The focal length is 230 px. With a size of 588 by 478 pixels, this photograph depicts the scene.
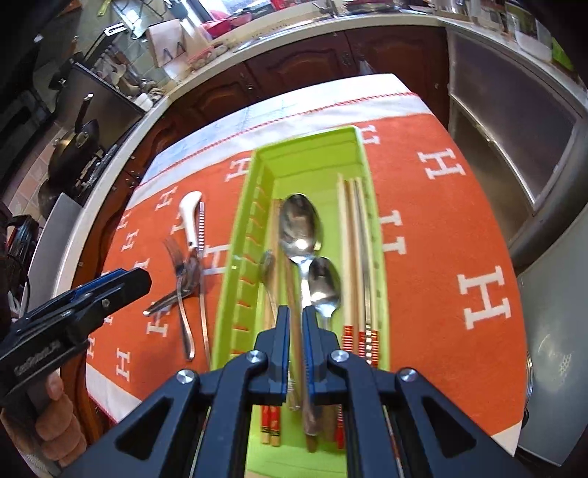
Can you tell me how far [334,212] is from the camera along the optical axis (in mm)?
214

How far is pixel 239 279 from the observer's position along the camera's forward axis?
0.180 metres

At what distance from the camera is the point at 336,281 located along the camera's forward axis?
0.574 ft

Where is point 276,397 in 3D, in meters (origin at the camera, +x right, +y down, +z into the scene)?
(-0.006, 0.049, 0.065)

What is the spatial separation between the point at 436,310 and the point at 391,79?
431 mm

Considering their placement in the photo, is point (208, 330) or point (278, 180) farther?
point (278, 180)

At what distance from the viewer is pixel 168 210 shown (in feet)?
1.124

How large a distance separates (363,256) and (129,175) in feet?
2.324

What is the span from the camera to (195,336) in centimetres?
21.0

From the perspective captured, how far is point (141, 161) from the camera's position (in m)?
0.572

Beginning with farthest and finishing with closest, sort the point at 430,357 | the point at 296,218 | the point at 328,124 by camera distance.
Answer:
the point at 328,124, the point at 296,218, the point at 430,357

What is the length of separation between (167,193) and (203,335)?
0.299 m

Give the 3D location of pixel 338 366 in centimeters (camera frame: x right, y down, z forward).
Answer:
(1.6, 4.1, 7.3)

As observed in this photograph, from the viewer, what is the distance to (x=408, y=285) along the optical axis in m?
0.161

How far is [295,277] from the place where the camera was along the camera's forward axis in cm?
19.2

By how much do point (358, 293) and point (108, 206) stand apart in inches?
25.88

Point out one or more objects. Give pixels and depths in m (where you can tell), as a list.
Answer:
- steel appliance [515, 140]
- large steel spoon [300, 224]: 0.192 m
- stove [92, 170]
- lime green tray [312, 147]: 0.226 m

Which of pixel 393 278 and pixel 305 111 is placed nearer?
pixel 393 278
